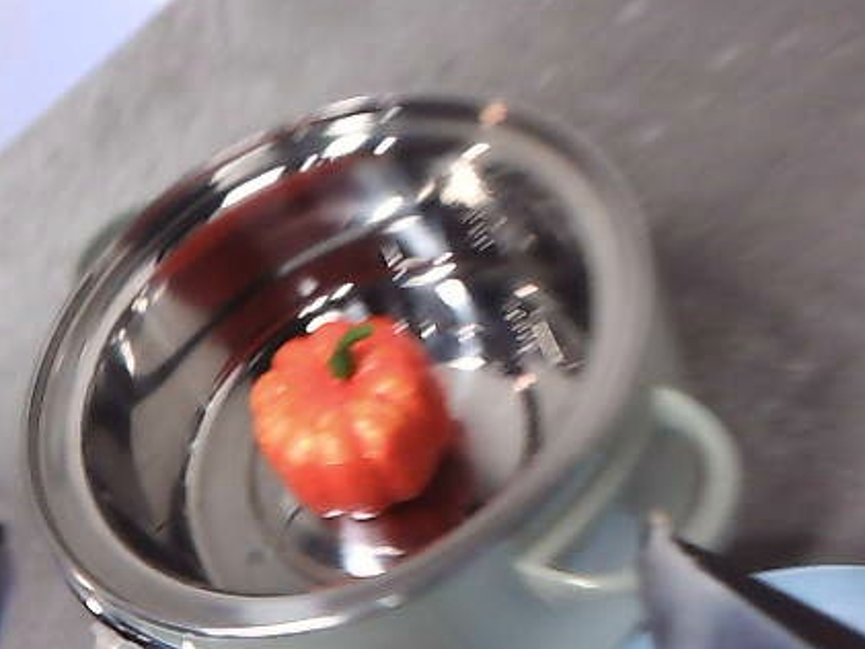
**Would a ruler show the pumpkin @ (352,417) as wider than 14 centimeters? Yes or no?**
No

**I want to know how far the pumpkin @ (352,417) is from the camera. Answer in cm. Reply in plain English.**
The camera is separated from the pumpkin @ (352,417) by 34.8 centimeters.

